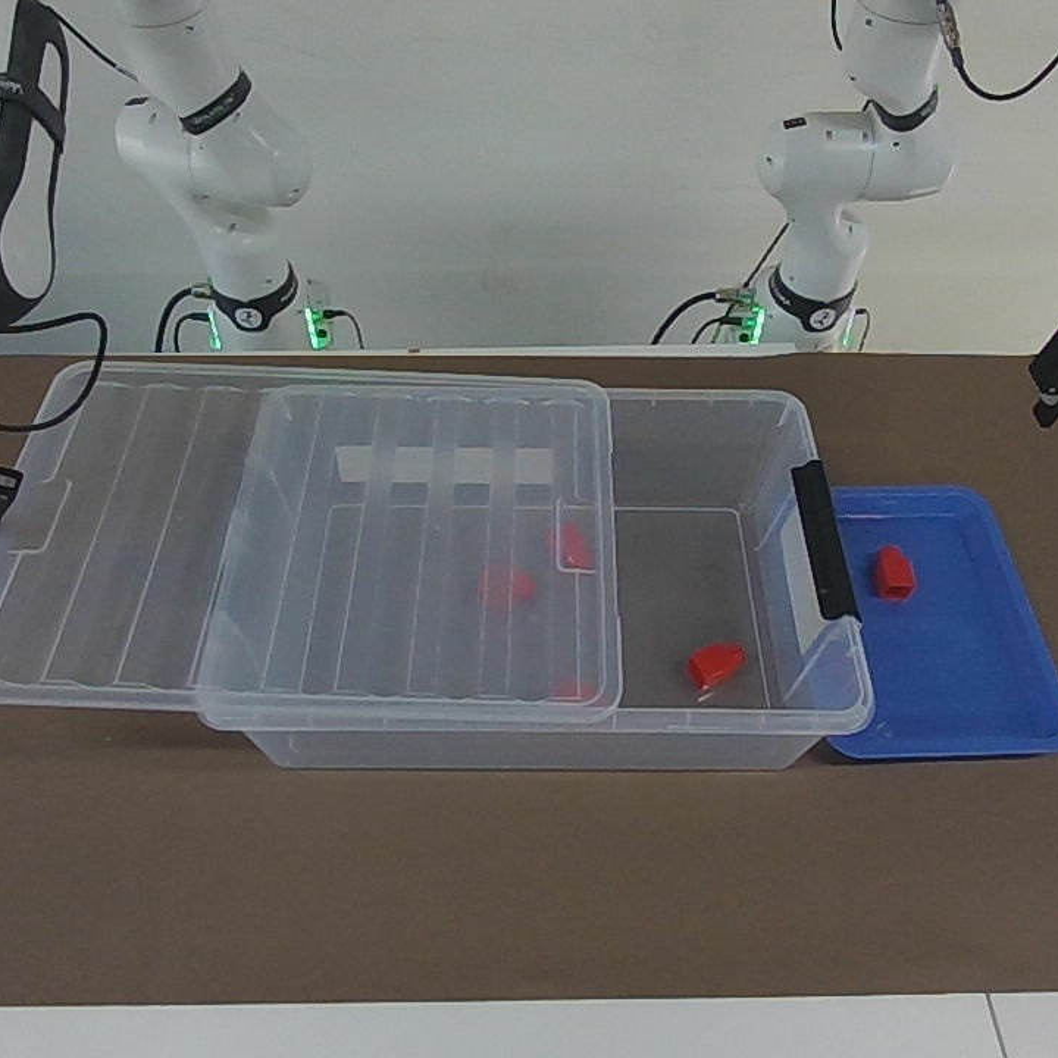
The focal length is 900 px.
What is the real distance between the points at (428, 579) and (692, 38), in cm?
117.6
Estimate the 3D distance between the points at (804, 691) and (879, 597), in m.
0.169
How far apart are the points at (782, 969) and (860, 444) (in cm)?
64.8
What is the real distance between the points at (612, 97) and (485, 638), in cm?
120.2
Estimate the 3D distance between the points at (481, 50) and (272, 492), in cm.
101.9
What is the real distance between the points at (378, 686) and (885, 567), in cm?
60.1
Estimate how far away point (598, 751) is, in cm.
91.8
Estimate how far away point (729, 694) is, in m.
0.955
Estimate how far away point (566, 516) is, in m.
0.885
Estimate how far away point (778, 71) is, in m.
1.573
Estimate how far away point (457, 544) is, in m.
0.853
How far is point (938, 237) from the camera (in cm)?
186.2
